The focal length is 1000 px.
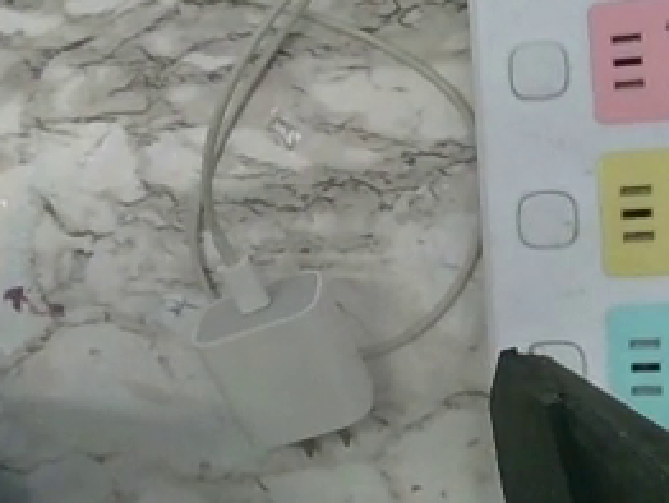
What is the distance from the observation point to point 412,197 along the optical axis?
324mm

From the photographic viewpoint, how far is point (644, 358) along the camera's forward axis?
277 millimetres

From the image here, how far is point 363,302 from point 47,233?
118mm

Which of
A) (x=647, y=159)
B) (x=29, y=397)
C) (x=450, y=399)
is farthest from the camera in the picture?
(x=29, y=397)

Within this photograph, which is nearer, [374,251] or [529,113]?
[529,113]

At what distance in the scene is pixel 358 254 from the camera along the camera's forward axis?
1.075 feet

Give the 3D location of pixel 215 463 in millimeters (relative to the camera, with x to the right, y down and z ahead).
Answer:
(-41, 72, 339)

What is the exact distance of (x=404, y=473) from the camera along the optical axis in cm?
32.3

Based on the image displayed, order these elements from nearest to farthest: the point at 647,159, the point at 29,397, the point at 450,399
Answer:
the point at 647,159, the point at 450,399, the point at 29,397

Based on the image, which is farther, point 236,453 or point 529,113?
point 236,453

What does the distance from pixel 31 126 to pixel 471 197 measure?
0.159 m

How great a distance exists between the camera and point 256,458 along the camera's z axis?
33.5 centimetres

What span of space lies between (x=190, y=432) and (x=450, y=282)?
10.3 centimetres

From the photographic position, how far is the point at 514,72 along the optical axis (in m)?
0.285

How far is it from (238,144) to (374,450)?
111 millimetres

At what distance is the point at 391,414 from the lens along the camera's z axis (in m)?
0.324

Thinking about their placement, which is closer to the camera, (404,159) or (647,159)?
(647,159)

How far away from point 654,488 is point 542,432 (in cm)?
3.2

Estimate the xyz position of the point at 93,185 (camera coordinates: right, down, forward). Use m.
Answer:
(-0.086, -0.023, 0.351)

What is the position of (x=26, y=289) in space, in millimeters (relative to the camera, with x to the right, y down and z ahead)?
(-111, 14, 356)

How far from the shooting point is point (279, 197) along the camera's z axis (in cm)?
33.4

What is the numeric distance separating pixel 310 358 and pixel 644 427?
18.7cm

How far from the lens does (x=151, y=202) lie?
34.5 cm
